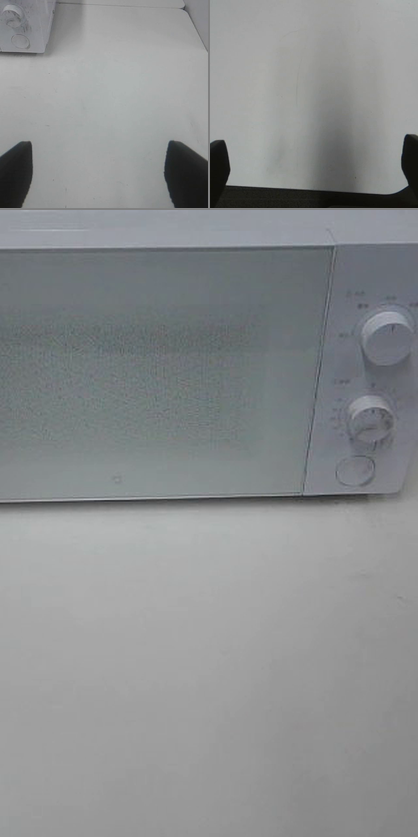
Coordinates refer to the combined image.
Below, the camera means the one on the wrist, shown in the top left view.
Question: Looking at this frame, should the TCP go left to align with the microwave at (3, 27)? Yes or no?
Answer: yes

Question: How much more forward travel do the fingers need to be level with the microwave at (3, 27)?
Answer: about 14.9in

